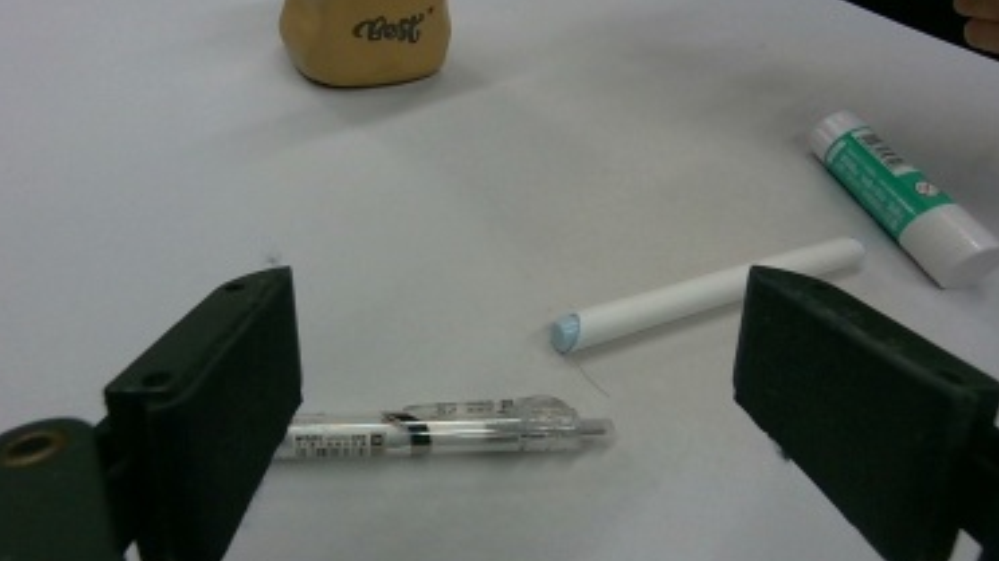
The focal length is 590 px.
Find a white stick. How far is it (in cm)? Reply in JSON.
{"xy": [640, 312], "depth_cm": 19.8}
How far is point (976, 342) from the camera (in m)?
0.225
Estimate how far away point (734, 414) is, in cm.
18.7
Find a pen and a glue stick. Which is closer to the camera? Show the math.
Pen: pixel (530, 425), depth: about 16.6 cm
Glue stick: pixel (952, 248), depth: about 23.4 cm
Compare the depths: 16.6 < 23.4
Answer: pen
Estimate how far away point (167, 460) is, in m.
0.063
